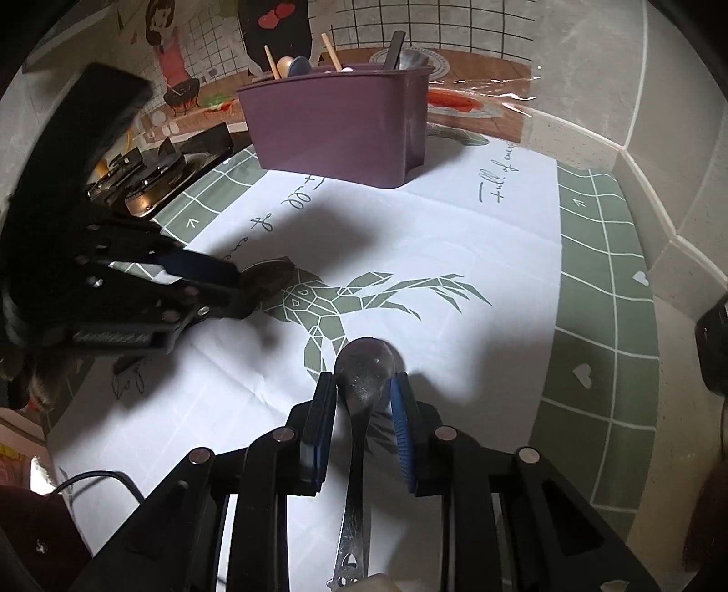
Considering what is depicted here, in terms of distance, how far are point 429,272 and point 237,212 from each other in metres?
0.187

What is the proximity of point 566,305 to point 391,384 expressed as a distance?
125mm

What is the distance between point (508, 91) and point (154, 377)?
1.509 ft

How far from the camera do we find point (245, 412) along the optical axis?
13.0 cm

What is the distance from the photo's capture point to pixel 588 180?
221 millimetres

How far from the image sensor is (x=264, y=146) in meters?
0.251

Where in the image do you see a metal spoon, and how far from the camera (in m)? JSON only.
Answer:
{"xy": [364, 368], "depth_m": 0.123}

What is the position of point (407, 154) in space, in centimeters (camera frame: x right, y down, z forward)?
(3.9, -13.4, 21.5)

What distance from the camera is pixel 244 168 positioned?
28.0 cm

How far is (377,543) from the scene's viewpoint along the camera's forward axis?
0.089m

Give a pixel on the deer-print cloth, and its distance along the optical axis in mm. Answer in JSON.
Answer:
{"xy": [455, 218], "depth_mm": 199}

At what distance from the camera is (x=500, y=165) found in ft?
0.803

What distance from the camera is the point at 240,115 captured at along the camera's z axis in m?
0.446

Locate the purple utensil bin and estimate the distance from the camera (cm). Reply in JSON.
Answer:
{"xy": [337, 122], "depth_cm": 19.0}

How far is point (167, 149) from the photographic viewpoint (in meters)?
0.342

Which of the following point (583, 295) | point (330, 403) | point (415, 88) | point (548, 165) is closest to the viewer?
point (330, 403)

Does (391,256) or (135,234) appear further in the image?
(391,256)

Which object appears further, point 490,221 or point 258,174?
point 258,174

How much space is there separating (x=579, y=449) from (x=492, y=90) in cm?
38.1

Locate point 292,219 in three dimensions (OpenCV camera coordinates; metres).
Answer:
(-0.058, -0.073, 0.217)
